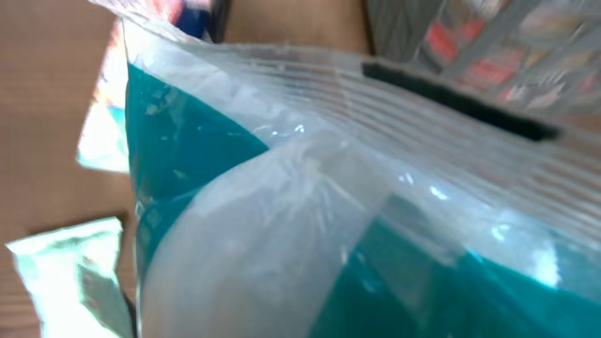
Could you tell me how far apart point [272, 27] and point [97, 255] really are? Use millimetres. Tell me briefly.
A string stretched from point [272, 27] to point [97, 255] would measure 275 mm.
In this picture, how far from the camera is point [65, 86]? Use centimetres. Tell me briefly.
Point [65, 86] lies at roughly 30.4 cm from the camera.
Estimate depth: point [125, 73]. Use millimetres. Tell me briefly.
From the viewpoint of this photo, point [125, 73] is 250 mm away.
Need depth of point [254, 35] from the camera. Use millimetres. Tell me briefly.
From the lens, point [254, 35] is about 323 mm away.
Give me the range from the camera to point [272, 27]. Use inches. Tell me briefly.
Measured from the camera, point [272, 27] is 12.8 in away.
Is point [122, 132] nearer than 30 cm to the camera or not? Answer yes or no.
yes
